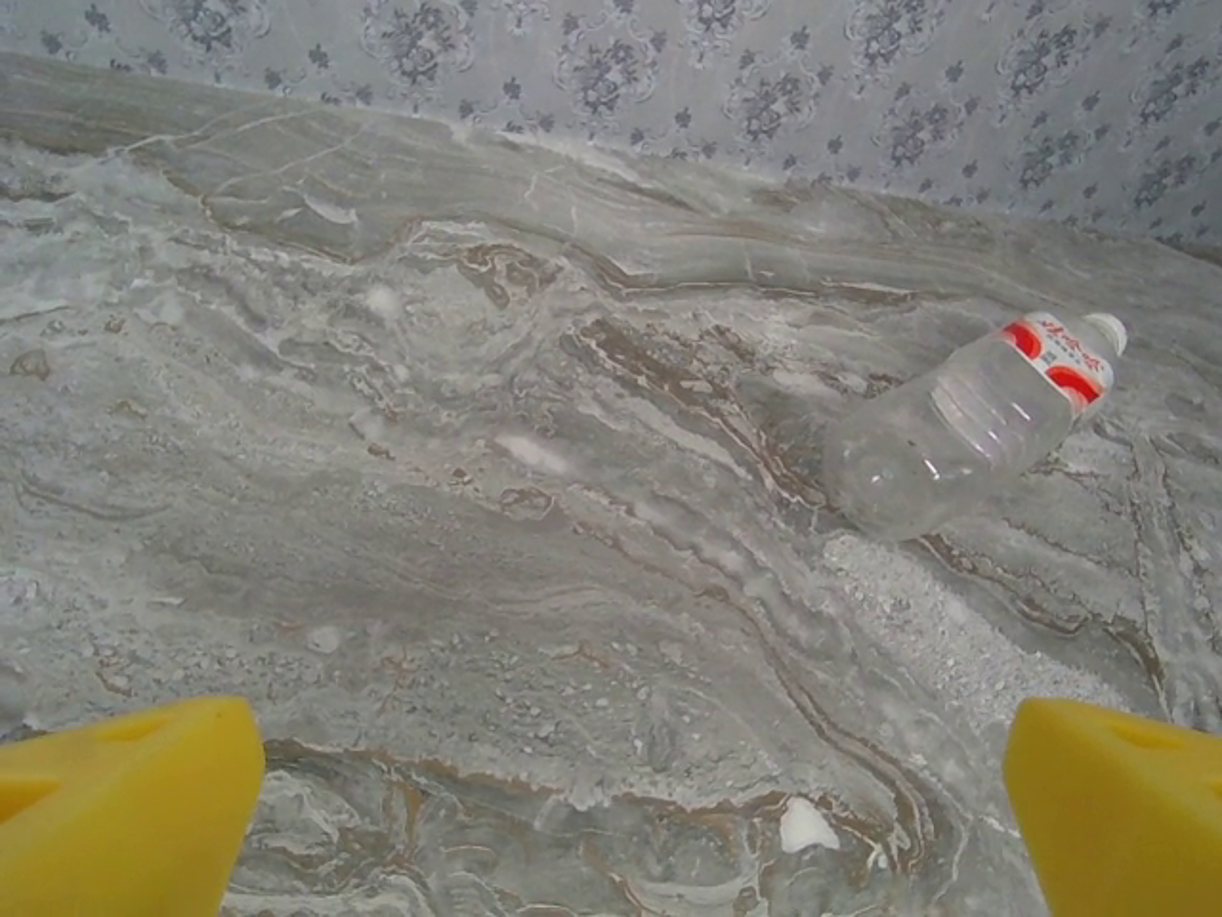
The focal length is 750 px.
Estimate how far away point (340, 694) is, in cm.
24.8
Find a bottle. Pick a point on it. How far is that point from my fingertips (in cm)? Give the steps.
Where the fingertips would meet: at (630, 741), depth ≈ 9.3 cm
Bottle: at (948, 438), depth ≈ 30.6 cm
Ahead = object depth − fingertip depth = 30.6 − 9.3 = 21.3 cm
Right of the fingertips ≈ 13.3 cm
Down from the fingertips ≈ -4.4 cm
Straight-line distance = √(ahead² + right² + down²) = √(21.3² + 13.3² + (-4.4)²) = 25.5 cm
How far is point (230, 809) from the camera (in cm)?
8.8
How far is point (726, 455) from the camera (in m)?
0.35
